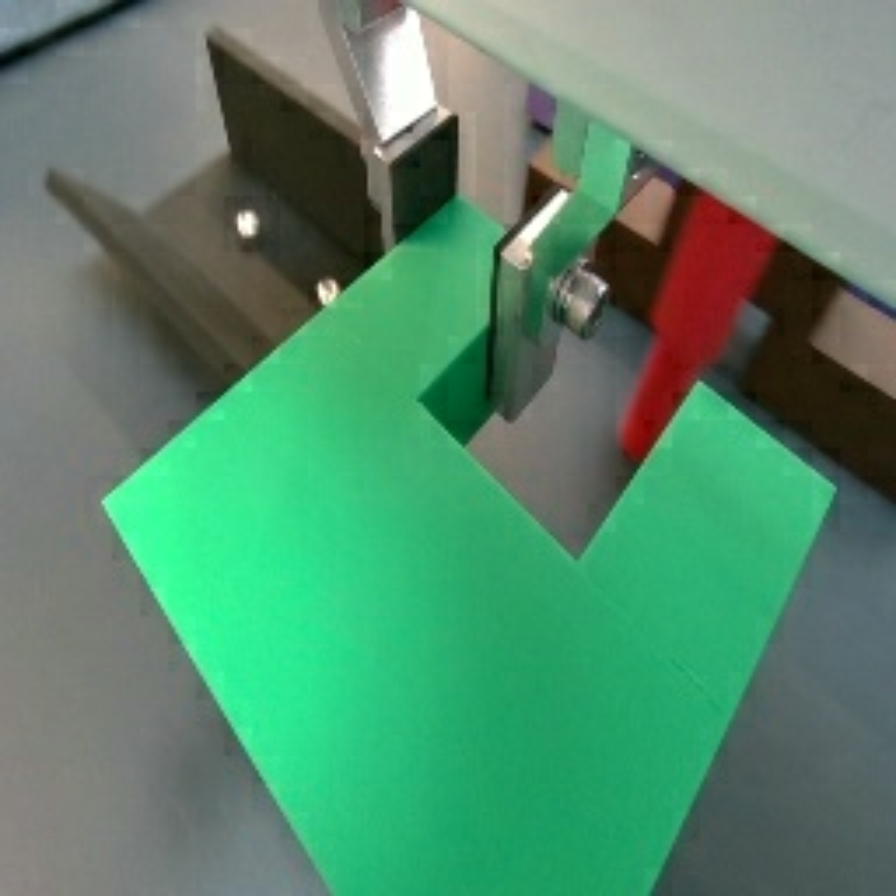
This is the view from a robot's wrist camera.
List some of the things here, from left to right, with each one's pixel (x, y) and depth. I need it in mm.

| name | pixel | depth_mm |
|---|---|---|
| dark brown bracket | [239, 253] | 235 |
| purple block | [540, 106] | 288 |
| red plastic part | [719, 257] | 143 |

